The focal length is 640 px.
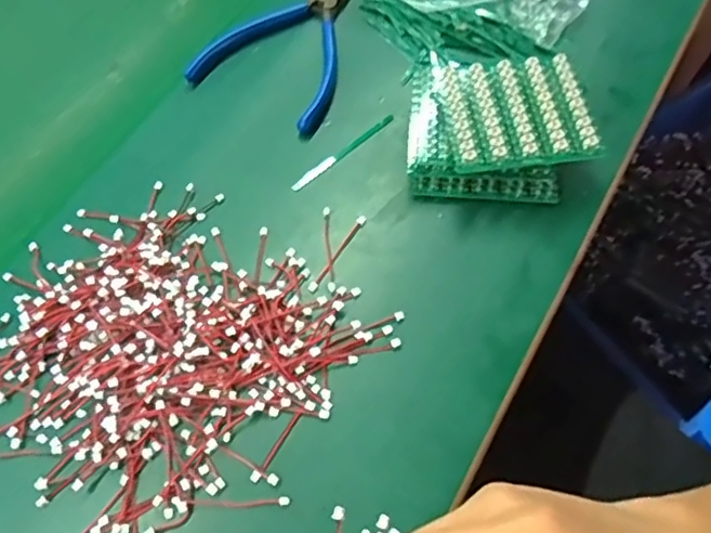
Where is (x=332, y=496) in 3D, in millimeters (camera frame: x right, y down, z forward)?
(-11, 114, 314)

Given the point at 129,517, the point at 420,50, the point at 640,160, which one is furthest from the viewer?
the point at 640,160

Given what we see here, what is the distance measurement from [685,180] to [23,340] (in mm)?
794

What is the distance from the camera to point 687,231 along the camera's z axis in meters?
0.813

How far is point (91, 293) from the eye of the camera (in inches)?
14.14

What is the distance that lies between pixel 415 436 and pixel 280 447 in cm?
6.9

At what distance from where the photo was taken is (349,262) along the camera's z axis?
1.235 ft

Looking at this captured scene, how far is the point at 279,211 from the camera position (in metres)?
0.396

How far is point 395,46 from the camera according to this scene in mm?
463

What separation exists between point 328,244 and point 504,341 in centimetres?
11.7

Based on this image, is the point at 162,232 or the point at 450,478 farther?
the point at 162,232

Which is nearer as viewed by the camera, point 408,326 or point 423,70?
point 408,326

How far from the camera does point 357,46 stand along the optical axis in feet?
1.517

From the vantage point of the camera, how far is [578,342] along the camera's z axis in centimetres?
71.6

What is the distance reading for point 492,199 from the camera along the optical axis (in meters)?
0.394

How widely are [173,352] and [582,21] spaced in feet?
1.204

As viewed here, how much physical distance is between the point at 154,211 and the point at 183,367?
0.358ft

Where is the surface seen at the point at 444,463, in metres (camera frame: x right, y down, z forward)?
(0.044, 0.098, 0.319)

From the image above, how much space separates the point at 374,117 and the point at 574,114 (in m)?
0.129

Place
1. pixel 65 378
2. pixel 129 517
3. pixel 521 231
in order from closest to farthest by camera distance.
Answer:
pixel 129 517 < pixel 65 378 < pixel 521 231

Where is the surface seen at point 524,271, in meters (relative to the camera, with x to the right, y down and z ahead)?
(0.098, 0.003, 0.372)

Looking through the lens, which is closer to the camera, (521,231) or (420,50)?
(521,231)

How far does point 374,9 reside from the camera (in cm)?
48.3
